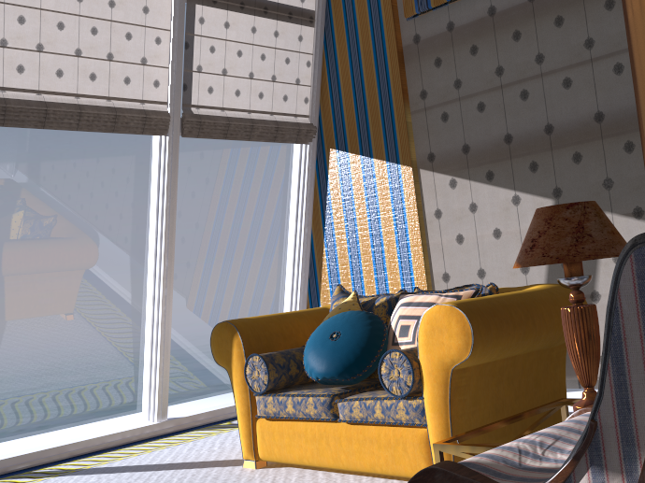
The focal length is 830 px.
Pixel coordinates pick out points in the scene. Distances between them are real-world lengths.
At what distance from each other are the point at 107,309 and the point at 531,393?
26.0m

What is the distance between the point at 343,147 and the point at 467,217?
51.5 inches

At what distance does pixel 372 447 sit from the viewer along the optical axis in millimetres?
3875

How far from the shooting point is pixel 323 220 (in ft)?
22.8

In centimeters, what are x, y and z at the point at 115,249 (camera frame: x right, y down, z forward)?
(-724, 29, 2879)

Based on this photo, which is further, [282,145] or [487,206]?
[282,145]

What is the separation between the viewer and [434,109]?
6174 millimetres

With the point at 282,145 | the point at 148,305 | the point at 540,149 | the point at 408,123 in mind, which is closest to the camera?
the point at 540,149

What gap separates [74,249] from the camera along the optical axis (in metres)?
27.9

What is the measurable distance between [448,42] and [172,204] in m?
2.32

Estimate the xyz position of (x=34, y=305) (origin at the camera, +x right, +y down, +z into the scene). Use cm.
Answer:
(-945, 211, 2692)

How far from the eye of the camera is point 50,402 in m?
27.2

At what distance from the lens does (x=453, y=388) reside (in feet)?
11.6

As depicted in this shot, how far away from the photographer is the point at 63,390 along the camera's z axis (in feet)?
90.2

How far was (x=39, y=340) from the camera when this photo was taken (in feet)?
88.6

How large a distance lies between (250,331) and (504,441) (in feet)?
14.1

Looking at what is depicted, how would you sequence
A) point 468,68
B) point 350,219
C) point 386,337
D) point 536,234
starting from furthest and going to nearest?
point 350,219
point 468,68
point 386,337
point 536,234

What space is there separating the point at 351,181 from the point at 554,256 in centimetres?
382

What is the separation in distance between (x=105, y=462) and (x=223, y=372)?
1029 inches

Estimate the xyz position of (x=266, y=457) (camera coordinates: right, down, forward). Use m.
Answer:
(-0.30, 1.16, 4.44)

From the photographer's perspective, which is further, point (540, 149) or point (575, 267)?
point (540, 149)

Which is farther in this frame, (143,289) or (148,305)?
(143,289)

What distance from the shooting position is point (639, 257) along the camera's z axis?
152 cm
